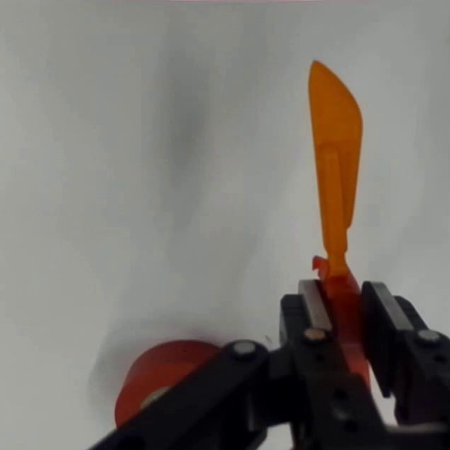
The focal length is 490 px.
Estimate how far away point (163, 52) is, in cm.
17.9
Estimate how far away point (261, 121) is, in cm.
18.8
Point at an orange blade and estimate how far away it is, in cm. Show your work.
Pixel: (335, 114)
Edges: (316, 169), (358, 165)
Span in the image = sqrt((358 - 316)^2 + (169 - 165)^2) = 42 px
Physical span ≈ 1.4 cm
Distance = focal length * physical span / span in the image = 490 * 1.4 / 42 = 16.3 cm
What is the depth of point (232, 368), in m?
0.11
